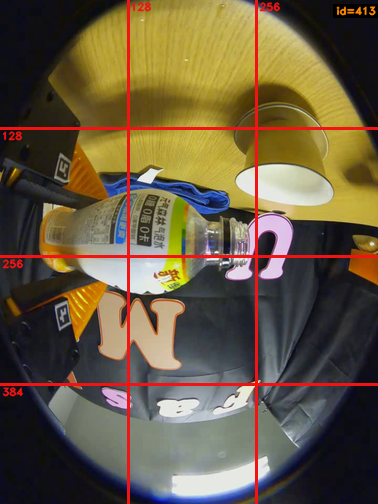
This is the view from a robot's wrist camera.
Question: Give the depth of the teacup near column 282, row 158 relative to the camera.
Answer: 2.5 inches.

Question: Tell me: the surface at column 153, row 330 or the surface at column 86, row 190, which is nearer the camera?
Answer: The surface at column 86, row 190 is closer to the camera.

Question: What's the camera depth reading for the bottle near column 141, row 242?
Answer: I'd say 2.7 inches.

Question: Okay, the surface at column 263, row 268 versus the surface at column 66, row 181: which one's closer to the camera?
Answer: Looks like the surface at column 66, row 181.

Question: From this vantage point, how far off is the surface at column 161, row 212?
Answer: The camera is 2.9 inches from the surface at column 161, row 212.

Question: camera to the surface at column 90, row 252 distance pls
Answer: Looks like 3.0 inches.

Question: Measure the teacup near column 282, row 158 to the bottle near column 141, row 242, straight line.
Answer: Roughly 3.6 inches in a straight line.

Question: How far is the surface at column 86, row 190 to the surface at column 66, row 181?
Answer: Straight line: 1.0 inches.

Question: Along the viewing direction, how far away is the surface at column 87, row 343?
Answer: Roughly 20.1 inches.

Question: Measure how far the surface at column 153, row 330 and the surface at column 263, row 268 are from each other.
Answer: I'd say 22.0 inches.

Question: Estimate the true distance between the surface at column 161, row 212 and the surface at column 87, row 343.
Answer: Around 29.9 inches, point to point.

